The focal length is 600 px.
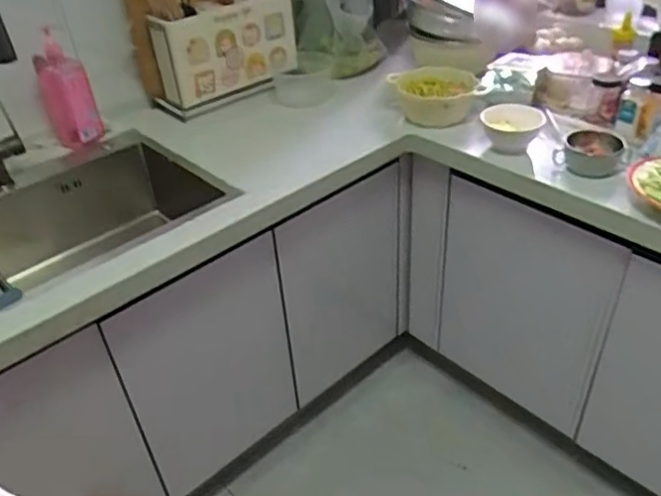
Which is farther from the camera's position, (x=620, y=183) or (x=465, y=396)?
(x=465, y=396)

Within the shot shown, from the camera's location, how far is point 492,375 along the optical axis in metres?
1.642

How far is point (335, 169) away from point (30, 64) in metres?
0.648

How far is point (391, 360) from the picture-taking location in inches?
71.20

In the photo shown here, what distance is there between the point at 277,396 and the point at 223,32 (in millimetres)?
885

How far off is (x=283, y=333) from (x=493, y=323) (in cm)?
56.8

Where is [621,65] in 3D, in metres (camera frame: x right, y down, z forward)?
(0.683, -0.426, 1.391)

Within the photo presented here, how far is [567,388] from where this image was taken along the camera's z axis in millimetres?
1488

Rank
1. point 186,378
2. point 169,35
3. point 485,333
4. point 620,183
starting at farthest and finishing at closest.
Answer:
point 485,333, point 186,378, point 169,35, point 620,183

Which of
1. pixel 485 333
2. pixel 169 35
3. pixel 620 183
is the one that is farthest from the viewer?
pixel 485 333

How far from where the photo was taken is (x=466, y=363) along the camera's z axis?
1.679 metres

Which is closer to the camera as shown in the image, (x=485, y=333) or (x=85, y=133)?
(x=85, y=133)

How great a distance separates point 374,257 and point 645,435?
78.2 cm

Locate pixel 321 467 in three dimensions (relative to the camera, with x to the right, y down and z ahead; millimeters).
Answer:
(-23, 583, 1589)

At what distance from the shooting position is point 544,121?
1.274 m

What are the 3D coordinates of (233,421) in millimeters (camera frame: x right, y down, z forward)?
(-246, 438, 1521)

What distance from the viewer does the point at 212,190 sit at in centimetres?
121.6

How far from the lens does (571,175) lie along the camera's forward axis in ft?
3.980

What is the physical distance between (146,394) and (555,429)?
40.47 inches

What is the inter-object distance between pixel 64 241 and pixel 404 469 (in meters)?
1.015

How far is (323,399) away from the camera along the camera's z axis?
1.734 m

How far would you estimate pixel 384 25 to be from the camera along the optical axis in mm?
1684

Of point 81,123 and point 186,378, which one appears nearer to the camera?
point 81,123
